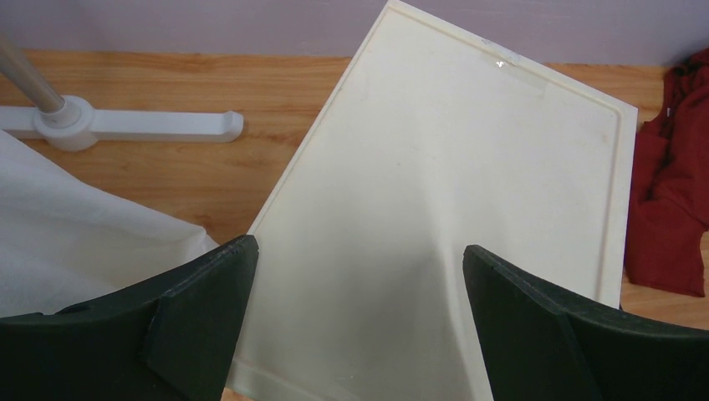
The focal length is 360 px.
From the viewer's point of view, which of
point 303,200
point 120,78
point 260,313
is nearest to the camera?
point 260,313

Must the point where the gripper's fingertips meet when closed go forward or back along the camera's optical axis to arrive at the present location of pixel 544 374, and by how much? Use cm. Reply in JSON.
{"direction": "back", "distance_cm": 6.6}

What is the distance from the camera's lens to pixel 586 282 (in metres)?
0.170

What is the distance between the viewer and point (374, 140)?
0.592 ft

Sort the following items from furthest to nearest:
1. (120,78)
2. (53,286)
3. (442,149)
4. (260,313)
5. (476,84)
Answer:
(120,78), (476,84), (442,149), (260,313), (53,286)

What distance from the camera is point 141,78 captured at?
449 millimetres

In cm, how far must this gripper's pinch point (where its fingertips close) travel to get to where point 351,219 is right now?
1.8

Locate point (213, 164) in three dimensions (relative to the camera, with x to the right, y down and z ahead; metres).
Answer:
(-0.172, -0.046, 0.420)

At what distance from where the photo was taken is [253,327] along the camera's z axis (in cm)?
13.9

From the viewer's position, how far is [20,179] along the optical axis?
0.092 meters

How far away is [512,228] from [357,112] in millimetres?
96

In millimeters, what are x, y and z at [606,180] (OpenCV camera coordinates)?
(135, -13, 196)

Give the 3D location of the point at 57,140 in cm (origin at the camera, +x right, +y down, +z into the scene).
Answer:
(-32.5, -6.8, 38.2)

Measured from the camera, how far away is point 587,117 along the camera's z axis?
212mm

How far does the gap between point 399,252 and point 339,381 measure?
57mm

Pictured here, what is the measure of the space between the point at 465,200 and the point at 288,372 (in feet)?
0.361

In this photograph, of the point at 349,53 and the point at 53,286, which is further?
the point at 349,53

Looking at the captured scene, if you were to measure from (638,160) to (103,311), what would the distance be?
638mm

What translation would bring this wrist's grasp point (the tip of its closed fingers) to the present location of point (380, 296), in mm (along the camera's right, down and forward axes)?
(9, 20, 2)

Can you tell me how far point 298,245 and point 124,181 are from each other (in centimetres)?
34.0

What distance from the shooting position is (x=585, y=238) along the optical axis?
17.9cm

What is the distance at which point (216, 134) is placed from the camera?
1.361ft

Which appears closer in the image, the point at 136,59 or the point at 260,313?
the point at 260,313

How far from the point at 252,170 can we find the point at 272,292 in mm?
305

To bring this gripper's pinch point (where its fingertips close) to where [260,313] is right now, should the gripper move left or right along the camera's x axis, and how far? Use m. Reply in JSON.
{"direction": "left", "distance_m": 0.039}

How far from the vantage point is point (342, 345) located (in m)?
0.142

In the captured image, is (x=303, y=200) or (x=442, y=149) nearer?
(x=303, y=200)
